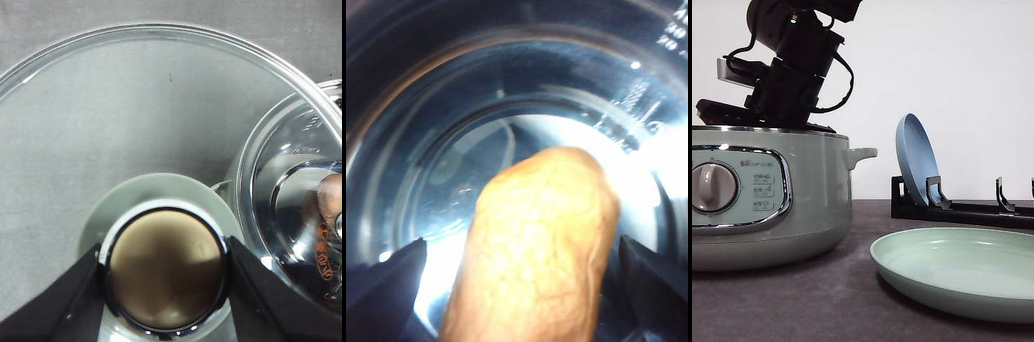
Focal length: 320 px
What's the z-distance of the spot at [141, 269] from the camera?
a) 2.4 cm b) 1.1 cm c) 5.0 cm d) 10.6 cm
d)
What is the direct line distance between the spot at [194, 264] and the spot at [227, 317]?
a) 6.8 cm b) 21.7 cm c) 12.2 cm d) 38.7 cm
b)
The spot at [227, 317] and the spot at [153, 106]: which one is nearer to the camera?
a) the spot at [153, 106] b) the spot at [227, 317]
b)
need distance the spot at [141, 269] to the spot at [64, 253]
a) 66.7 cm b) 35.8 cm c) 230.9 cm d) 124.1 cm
b)
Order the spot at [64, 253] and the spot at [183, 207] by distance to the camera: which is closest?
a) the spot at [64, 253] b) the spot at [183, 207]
b)
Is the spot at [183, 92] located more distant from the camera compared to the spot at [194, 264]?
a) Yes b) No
a)
